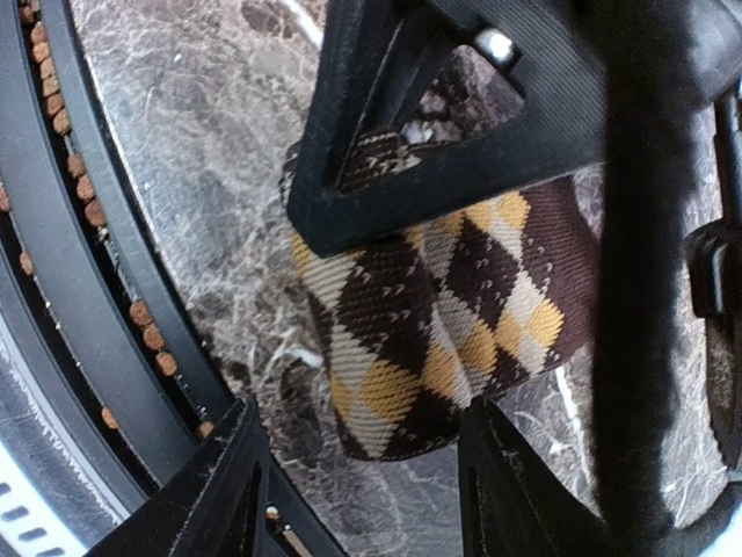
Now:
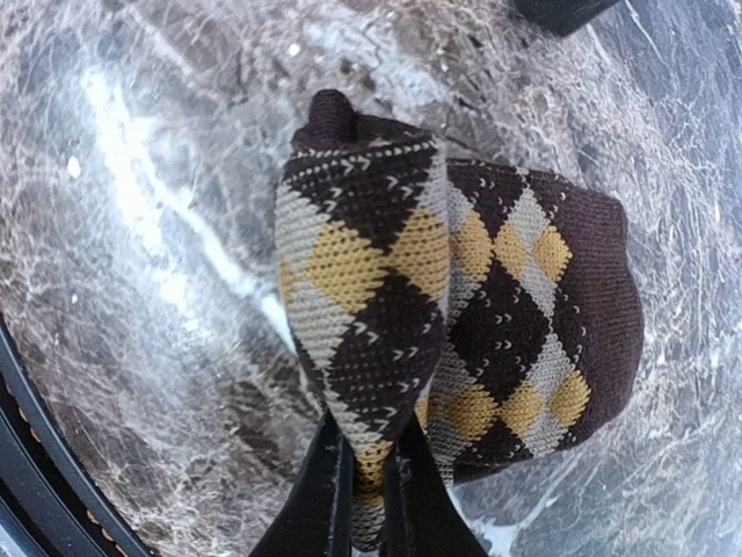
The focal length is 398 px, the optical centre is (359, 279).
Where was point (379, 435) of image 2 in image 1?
on the gripper
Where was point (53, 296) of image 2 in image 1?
[156, 57]
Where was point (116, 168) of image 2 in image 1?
out of view
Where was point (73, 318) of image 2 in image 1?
[173, 73]
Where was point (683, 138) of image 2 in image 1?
hidden
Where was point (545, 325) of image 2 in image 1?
moved
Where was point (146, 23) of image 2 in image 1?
out of view
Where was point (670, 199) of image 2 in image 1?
hidden
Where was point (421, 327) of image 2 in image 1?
moved
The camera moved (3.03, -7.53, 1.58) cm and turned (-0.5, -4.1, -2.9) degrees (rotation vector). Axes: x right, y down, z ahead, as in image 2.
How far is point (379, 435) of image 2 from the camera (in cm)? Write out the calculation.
Same point in image 1: it moves with the camera, so can't triangulate
Estimated depth ≈ 6.5 cm
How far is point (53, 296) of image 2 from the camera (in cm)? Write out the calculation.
Same point in image 1: (156, 57)
Lens distortion: too large to triangulate
Estimated depth ≈ 8.4 cm
